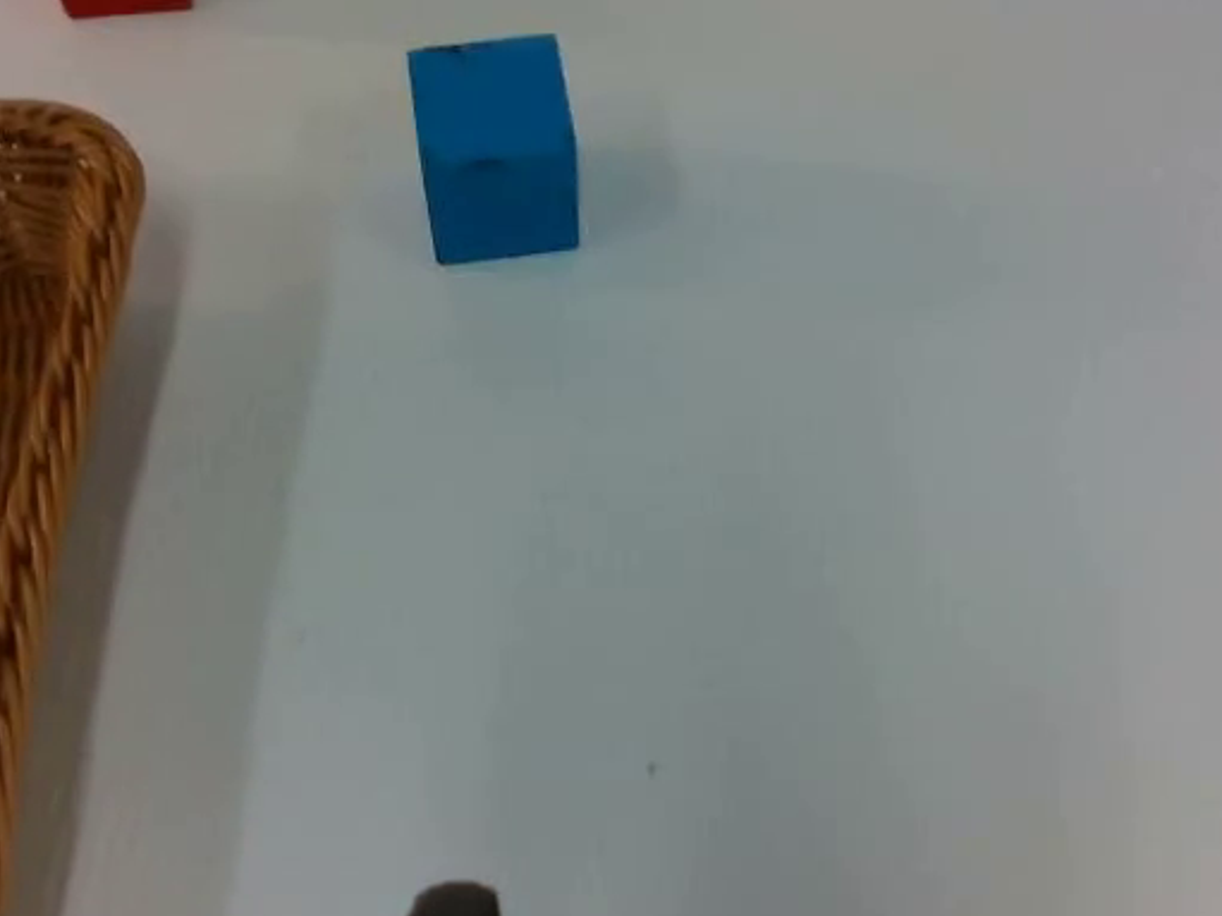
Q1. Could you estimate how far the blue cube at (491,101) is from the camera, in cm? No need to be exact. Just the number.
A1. 45

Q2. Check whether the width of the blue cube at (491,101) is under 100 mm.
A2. Yes

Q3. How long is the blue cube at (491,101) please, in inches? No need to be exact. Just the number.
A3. 3

